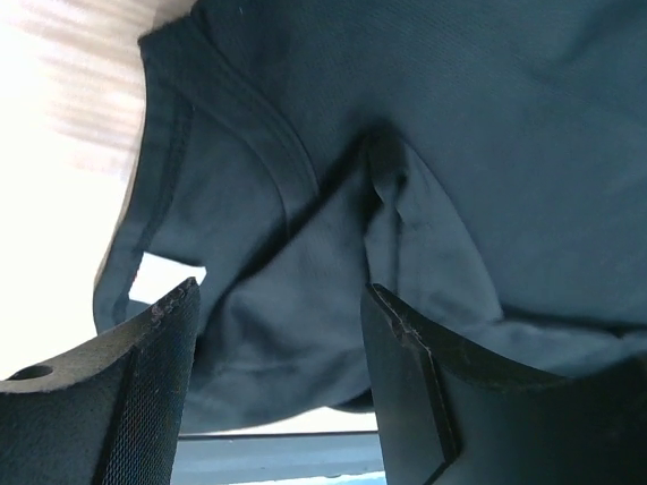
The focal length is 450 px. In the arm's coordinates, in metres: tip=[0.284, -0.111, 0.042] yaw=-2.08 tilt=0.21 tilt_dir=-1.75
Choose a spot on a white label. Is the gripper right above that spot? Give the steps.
White label: at (160, 275)
Where the gripper would land: (267, 223)
Gap right in the image ≈ -0.045 m
Gap up in the image ≈ -0.020 m
Image right, in the arm's axes = (cos(yaw), sin(yaw)) = (cos(-2.08), sin(-2.08)) = (-0.487, -0.873)
Image up, in the arm's axes = (-sin(yaw), cos(yaw)) = (0.873, -0.487)
Move = gap right · image right + gap up · image up = -0.045 · (-0.487, -0.873) + (-0.020) · (0.873, -0.487) = (0.004, 0.049) m
Goal = tip + move = (0.284, -0.111) + (0.004, 0.049) = (0.288, -0.062) m
Distance to move = √(0.004² + 0.049²) = 0.049 m
Lined up (within 0.02 m)? 0.049 ≥ 0.02, so no
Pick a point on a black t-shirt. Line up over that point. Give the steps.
Black t-shirt: at (430, 129)
Where the gripper would land: (267, 223)
Gap right in the image ≈ 0.058 m
Gap up in the image ≈ 0.034 m
Image right, in the arm's axes = (cos(yaw), sin(yaw)) = (cos(-2.08), sin(-2.08)) = (-0.487, -0.873)
Image up, in the arm's axes = (-sin(yaw), cos(yaw)) = (0.873, -0.487)
Move = gap right · image right + gap up · image up = 0.058 · (-0.487, -0.873) + 0.034 · (0.873, -0.487) = (0.001, -0.067) m
Goal = tip + move = (0.284, -0.111) + (0.001, -0.067) = (0.285, -0.178) m
Distance to move = √(0.001² + (-0.067)²) = 0.067 m
Lined up before the move (within 0.02 m)? 0.067 ≥ 0.02, so no
